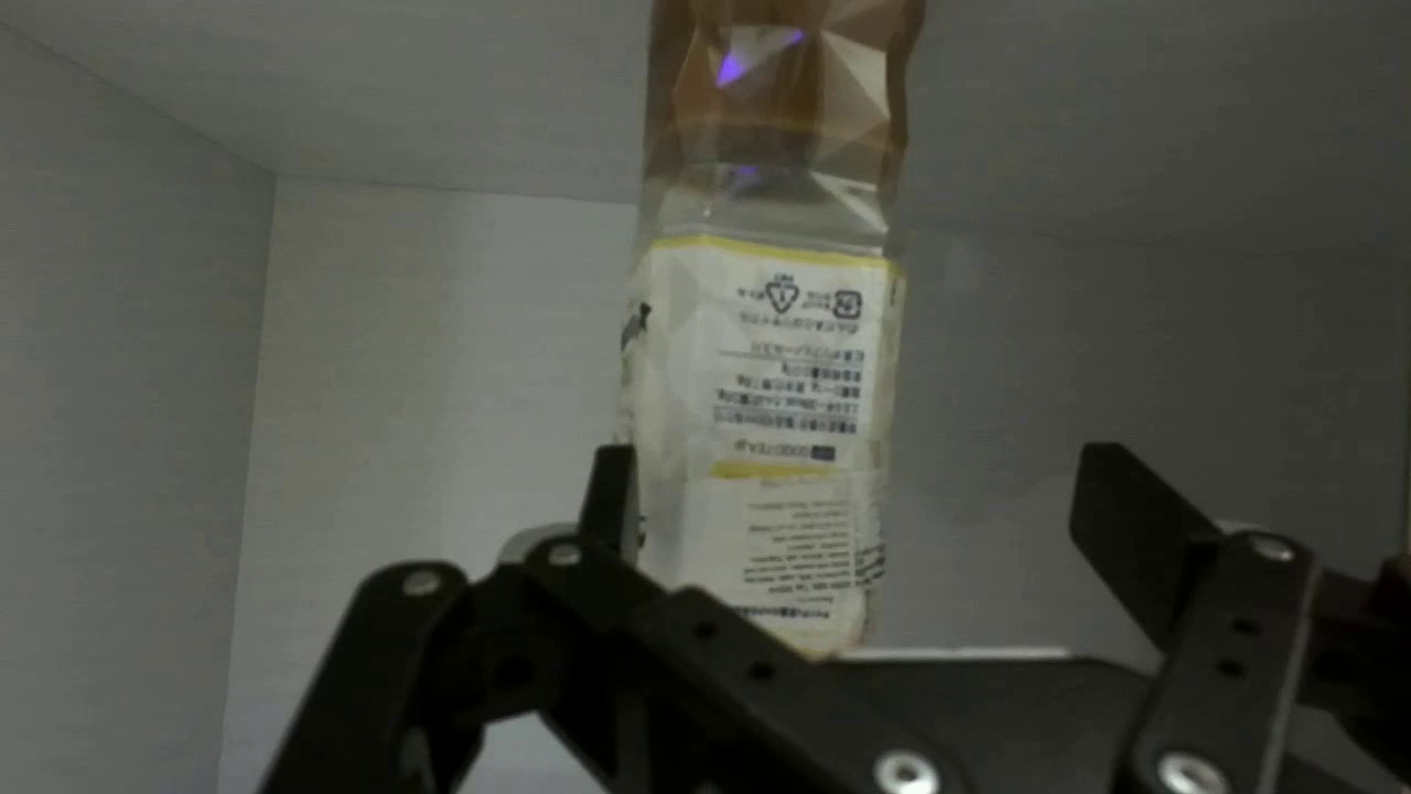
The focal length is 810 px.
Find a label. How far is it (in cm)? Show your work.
Location: (762, 326)
Endpoints: (618, 432), (887, 451)
Size in the image = √((887 - 618)² + (451 - 432)²) = 270 px
Physical size ≈ 6.2 cm
Depth = focal length × physical size / size in the image = 810 × 6.2 / 270 = 18.6 cm
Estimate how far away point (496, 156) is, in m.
0.382
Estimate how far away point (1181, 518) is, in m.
0.129
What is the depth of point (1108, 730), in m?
0.085
